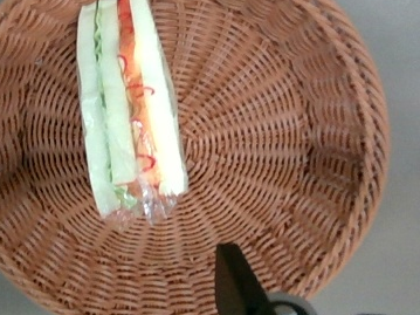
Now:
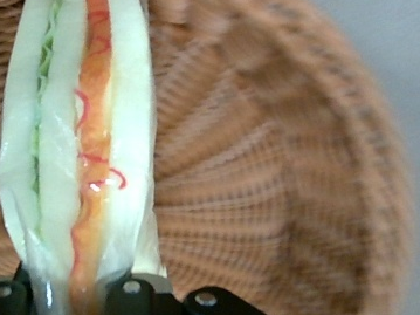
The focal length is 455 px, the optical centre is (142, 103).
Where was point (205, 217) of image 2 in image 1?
[247, 117]
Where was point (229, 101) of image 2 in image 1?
[236, 33]
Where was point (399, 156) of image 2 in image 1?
[347, 20]
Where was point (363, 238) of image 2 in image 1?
[348, 83]
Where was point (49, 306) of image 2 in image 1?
moved
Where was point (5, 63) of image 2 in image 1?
hidden
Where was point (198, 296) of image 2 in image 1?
on the gripper
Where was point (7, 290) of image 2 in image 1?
on the gripper
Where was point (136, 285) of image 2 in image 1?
on the gripper
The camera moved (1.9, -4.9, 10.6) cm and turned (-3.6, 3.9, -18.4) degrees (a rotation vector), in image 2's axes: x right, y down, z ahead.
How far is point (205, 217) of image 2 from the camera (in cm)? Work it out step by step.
In image 1: (247, 117)
Lens distortion: small
Corrected for the turn = (247, 117) rotated by (3.6, -3.9, 18.4) degrees = (210, 116)
Disparity in y = 116 - 217 = -101 px
Pixels from centre = 116 - 103 = 13 px
Depth = (focal length · move down - pixels from centre · move ahead) / disparity = (455 · (-4.9) - 13 · 10.6) / (-101) = (-2229.5 - 137.8) / (-101) = -2367.3 / (-101) = 23.4 cm
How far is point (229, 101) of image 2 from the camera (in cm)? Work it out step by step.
In image 1: (236, 33)
Lens distortion: small
Corrected for the turn = (236, 33) rotated by (3.6, -3.9, 18.4) degrees = (227, 33)
Disparity in y = 33 - 101 = -68 px
Pixels from centre = 33 - 103 = -70 px
Depth = (focal length · move down - pixels from centre · move ahead) / disparity = (455 · (-4.9) - (-70) · 10.6) / (-68) = (-2229.5 - (-742)) / (-68) = -1487.5 / (-68) = 21.9 cm
